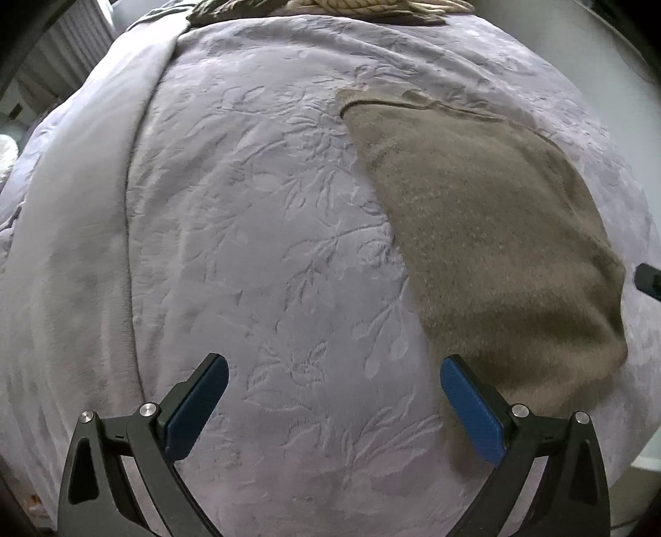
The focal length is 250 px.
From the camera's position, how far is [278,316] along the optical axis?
0.552ft

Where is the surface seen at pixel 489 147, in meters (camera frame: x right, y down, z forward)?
(0.151, -0.126, 0.184)

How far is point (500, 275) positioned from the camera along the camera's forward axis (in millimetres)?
150

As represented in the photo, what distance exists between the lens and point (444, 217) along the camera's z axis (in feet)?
0.56

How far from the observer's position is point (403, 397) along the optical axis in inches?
5.77

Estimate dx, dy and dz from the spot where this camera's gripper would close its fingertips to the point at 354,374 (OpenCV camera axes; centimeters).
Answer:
(1.5, 2.5, 2.2)

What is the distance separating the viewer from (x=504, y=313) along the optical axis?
0.465 ft

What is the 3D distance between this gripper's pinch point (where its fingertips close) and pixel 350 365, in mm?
33

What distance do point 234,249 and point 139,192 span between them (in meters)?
0.16

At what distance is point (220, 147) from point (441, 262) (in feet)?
0.73

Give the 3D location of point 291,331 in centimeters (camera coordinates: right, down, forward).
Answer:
(-2.5, 3.4, 16.5)

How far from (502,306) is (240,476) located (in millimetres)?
222

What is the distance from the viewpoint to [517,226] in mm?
161

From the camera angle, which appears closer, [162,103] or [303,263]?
[303,263]

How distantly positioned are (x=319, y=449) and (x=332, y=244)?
14.2 cm

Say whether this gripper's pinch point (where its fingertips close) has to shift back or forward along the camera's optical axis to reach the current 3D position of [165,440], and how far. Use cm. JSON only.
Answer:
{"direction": "back", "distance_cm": 7.6}

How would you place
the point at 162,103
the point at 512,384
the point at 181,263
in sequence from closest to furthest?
the point at 512,384 < the point at 181,263 < the point at 162,103

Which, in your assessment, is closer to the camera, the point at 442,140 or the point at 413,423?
the point at 413,423

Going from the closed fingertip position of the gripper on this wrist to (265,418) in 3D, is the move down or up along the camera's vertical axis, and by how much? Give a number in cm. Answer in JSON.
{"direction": "down", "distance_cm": 5.8}

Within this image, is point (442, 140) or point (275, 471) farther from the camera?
point (442, 140)

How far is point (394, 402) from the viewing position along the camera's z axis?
147 millimetres

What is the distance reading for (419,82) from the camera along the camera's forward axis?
0.20 meters

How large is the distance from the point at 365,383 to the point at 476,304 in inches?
3.49

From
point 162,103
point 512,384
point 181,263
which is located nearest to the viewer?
point 512,384

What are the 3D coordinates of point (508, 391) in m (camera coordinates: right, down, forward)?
(0.121, 0.076, 0.131)

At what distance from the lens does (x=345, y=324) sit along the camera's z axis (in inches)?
6.39

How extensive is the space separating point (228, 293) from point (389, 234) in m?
0.13
